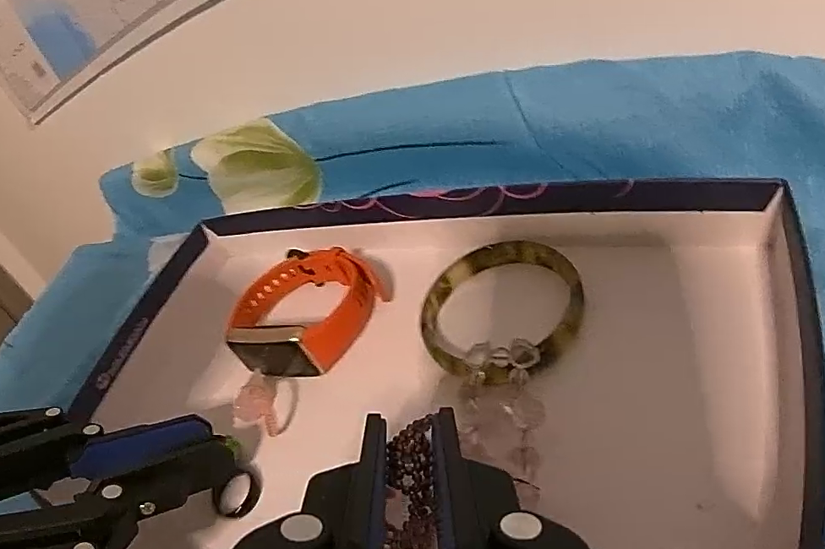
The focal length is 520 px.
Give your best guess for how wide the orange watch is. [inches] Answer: 2.5
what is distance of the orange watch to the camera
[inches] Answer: 7.6
